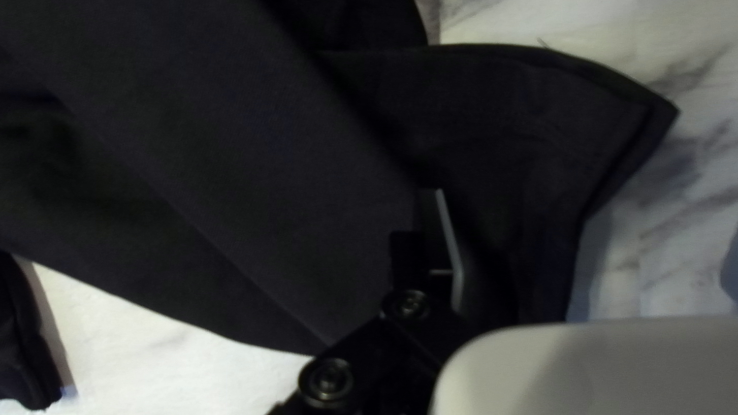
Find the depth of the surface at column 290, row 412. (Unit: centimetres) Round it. 9 centimetres
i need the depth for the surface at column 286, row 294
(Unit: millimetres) 202 millimetres
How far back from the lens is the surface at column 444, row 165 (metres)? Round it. 0.20 metres
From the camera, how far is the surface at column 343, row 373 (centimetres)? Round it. 9 centimetres
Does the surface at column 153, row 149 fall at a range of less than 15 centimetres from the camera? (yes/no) no
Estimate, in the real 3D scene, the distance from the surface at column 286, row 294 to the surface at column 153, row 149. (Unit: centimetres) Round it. 7 centimetres
